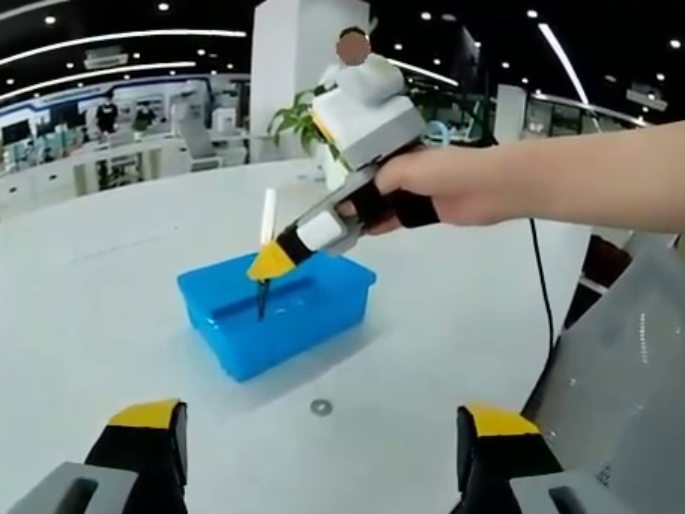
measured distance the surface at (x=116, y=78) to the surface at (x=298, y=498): 5.46 meters
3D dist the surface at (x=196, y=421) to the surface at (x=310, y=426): 0.09 meters
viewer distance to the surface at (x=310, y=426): 0.21 meters
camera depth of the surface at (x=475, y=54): 1.43 meters
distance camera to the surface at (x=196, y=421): 0.20 meters
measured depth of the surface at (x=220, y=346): 0.23 meters
